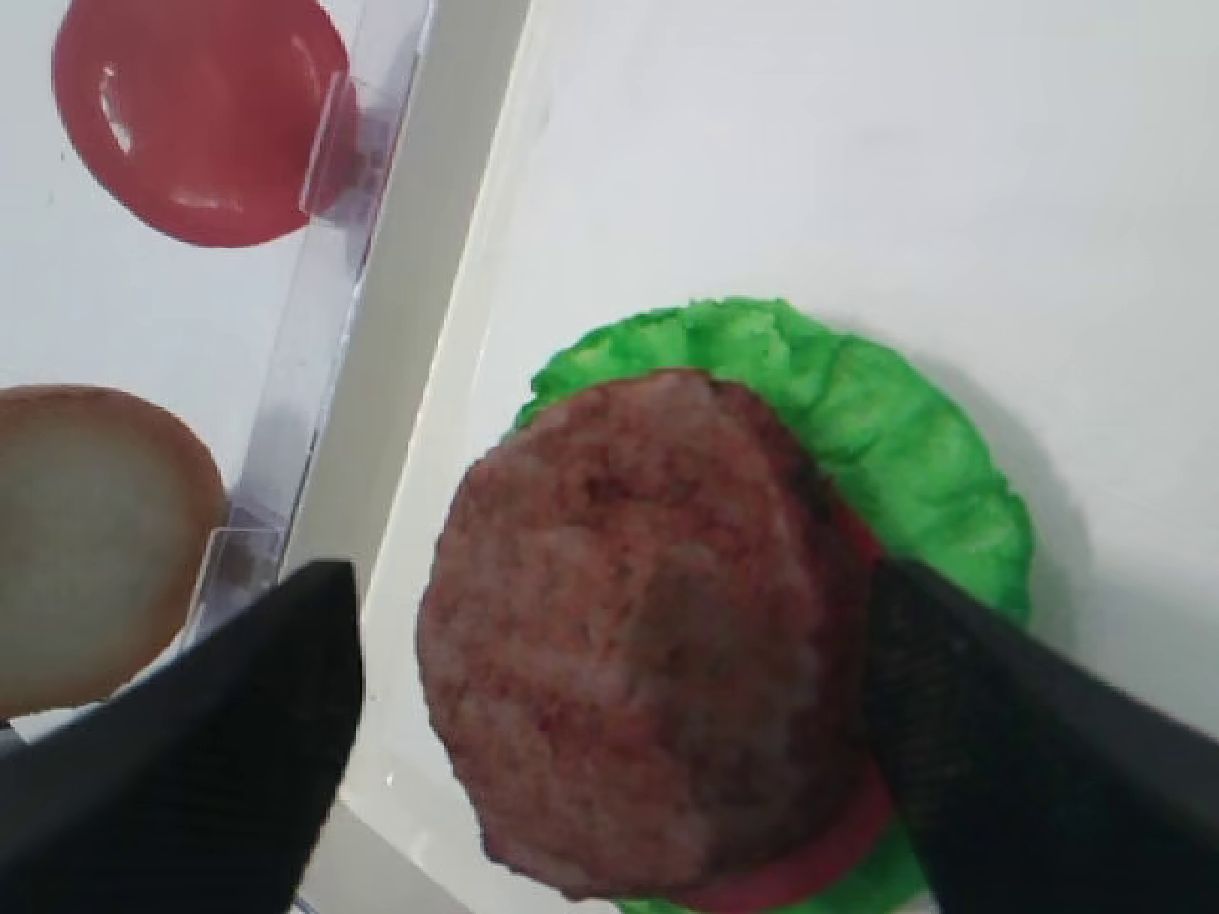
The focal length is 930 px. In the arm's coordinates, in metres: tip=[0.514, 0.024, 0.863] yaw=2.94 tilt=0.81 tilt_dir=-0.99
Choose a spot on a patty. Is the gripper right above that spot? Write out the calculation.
Patty: at (629, 650)
Where the gripper would land: (727, 611)
Error right in the picture ≈ -0.019 m
Error up in the picture ≈ -0.007 m
Picture right, in the arm's axes = (cos(yaw), sin(yaw)) = (cos(2.94), sin(2.94)) = (-0.980, 0.200)
Picture up, in the arm's axes = (-sin(yaw), cos(yaw)) = (-0.200, -0.980)
Move = error right · picture right + error up · picture up = -0.019 · (-0.980, 0.200) + (-0.007) · (-0.200, -0.980) = (0.020, 0.003) m
Target = tip + move = (0.514, 0.024) + (0.020, 0.003) = (0.534, 0.027) m
Distance to move = √(0.020² + 0.003²) = 0.02022 m
Lined up (within 0.02 m)? 0.02022 ≥ 0.02, so no
